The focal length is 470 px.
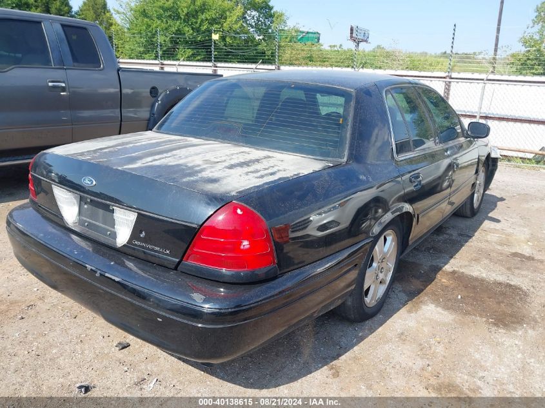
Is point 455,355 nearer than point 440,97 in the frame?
Yes

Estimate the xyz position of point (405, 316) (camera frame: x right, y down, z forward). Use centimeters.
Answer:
(94, 79, 330)

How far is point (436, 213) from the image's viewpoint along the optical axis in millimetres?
3924

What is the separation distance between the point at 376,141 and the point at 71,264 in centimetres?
194

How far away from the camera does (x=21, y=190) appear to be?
5582 mm

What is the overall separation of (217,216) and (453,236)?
12.0ft

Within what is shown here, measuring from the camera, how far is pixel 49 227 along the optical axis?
105 inches

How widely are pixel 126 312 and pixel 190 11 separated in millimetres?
28600

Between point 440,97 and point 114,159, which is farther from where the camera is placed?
point 440,97

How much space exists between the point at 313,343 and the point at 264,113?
1.54 m

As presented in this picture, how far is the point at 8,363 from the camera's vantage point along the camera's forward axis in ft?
8.34

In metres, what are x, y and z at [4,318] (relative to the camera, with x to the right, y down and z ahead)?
(-1.69, 0.72, 2.95)

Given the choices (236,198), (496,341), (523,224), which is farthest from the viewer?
(523,224)

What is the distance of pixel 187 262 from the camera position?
2.15m

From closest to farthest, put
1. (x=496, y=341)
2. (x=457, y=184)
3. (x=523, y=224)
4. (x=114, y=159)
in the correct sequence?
1. (x=114, y=159)
2. (x=496, y=341)
3. (x=457, y=184)
4. (x=523, y=224)

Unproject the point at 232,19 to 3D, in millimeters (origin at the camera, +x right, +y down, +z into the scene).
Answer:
(-2447, -11328, 28641)

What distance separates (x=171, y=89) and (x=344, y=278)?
14.4 ft

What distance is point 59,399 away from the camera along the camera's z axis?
2.31 metres

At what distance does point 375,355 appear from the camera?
9.27 ft

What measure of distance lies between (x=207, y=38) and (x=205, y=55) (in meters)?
1.35

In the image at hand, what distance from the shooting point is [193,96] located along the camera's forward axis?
3689 mm

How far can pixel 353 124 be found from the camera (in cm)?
292

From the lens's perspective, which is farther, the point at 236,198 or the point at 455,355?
the point at 455,355
